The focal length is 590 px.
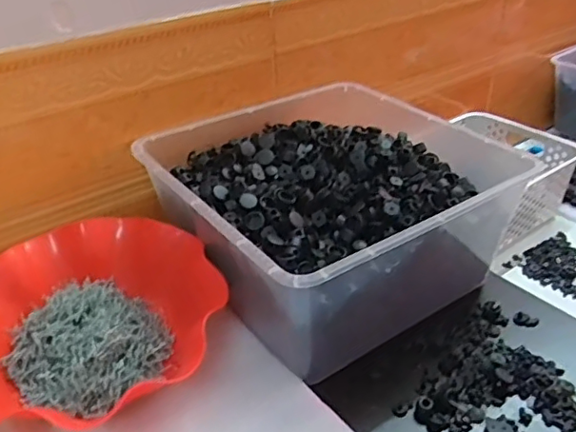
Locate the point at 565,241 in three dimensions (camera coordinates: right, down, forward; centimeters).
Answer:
(41.7, 3.8, 87.4)

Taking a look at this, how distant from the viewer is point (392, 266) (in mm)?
482

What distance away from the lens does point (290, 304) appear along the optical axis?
447 mm

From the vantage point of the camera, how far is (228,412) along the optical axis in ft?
1.55

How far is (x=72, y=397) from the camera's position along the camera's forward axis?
0.47 m

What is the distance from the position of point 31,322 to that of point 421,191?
1.209 ft

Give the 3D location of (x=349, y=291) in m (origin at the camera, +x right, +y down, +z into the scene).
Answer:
(0.050, 0.061, 0.469)

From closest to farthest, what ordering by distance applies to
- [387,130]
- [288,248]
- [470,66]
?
[288,248], [387,130], [470,66]

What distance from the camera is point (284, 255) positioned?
0.47 meters

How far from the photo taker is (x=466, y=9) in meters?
0.97

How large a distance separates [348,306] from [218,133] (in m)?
0.28

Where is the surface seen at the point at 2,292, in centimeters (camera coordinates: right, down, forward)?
(-26.0, 7.0, 54.1)

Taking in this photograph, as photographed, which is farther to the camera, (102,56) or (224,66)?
(224,66)

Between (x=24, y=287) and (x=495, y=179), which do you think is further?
(x=495, y=179)

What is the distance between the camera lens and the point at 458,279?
0.59m

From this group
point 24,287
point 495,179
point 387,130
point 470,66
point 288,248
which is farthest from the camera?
point 470,66

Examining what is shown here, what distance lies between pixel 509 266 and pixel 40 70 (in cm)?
64.2

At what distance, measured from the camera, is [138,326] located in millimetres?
528

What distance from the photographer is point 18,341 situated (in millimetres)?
520

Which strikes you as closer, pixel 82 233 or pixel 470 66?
pixel 82 233

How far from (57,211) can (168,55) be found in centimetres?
19.4

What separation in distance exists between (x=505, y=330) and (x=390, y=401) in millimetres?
147
